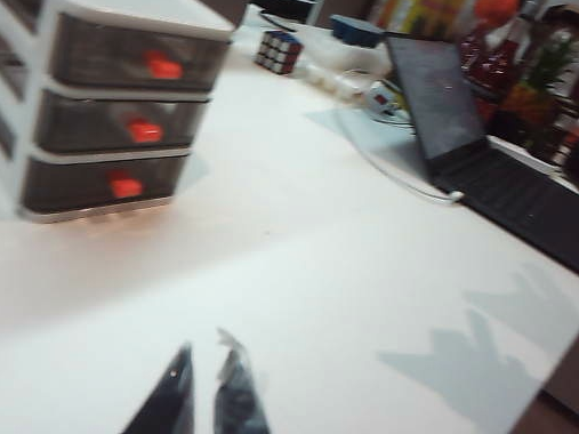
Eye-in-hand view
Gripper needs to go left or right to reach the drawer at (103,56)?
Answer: left
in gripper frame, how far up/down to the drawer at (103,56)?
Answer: 2.4 cm down
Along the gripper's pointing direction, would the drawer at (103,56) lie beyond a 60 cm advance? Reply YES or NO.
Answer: NO
